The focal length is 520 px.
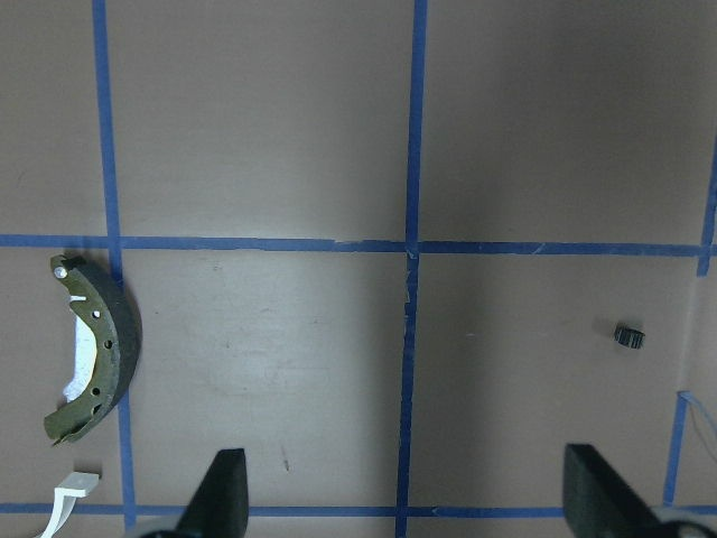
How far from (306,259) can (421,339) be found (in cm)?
11.7

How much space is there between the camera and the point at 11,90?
39.4 cm

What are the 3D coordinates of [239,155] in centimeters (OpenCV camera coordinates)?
(-9.5, -9.0, 40.5)

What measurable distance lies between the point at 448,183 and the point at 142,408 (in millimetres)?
318

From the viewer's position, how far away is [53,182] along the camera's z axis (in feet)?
1.335

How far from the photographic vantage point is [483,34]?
39.2cm

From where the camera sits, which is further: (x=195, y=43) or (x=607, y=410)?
(x=607, y=410)

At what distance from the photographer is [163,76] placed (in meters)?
0.394

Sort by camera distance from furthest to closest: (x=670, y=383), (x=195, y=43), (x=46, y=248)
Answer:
(x=670, y=383)
(x=46, y=248)
(x=195, y=43)

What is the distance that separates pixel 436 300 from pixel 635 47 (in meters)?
0.247

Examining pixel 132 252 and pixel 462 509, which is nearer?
pixel 132 252

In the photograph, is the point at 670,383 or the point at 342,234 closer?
the point at 342,234

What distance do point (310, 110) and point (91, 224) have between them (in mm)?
197

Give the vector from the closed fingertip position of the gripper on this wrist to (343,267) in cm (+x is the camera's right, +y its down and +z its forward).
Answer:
(-2.7, -6.1, 26.3)

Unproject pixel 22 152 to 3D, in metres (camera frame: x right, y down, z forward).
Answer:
(-0.263, -0.092, 0.402)

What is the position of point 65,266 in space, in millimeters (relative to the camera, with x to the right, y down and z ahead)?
(-226, -4, 397)

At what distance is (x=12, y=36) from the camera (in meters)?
0.387

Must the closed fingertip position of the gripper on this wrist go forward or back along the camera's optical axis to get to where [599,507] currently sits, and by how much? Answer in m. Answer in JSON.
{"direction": "back", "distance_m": 0.037}

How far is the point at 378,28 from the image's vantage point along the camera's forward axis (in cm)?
39.0

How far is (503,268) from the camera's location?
425 millimetres

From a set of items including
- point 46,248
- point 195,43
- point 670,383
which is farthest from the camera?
point 670,383

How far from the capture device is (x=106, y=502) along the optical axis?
18.02 inches

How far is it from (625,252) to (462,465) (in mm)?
228

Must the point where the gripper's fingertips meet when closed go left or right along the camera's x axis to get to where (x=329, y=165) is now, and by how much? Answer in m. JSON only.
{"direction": "left", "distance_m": 0.037}

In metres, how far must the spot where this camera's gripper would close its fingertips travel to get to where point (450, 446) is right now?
0.316

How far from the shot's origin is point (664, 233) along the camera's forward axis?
423mm

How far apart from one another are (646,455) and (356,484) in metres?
0.258
